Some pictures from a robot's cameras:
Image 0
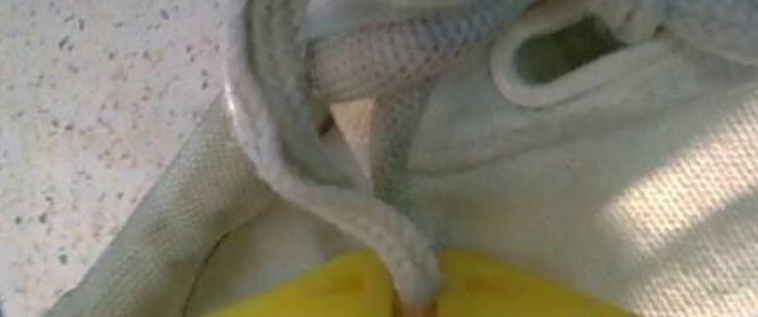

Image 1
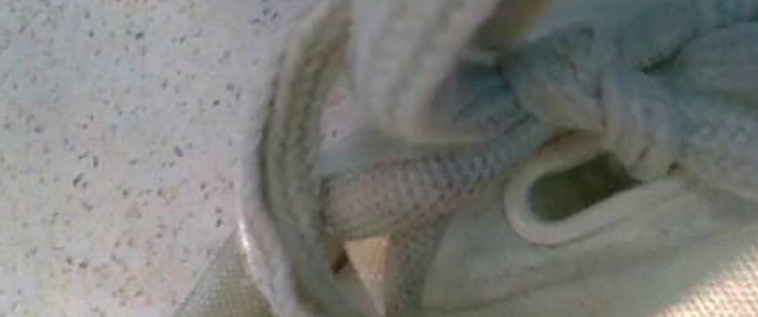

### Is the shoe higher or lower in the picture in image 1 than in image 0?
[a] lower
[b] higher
[a] lower

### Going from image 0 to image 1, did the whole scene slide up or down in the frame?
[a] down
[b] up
[a] down

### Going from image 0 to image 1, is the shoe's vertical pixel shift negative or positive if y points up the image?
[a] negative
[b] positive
[a] negative

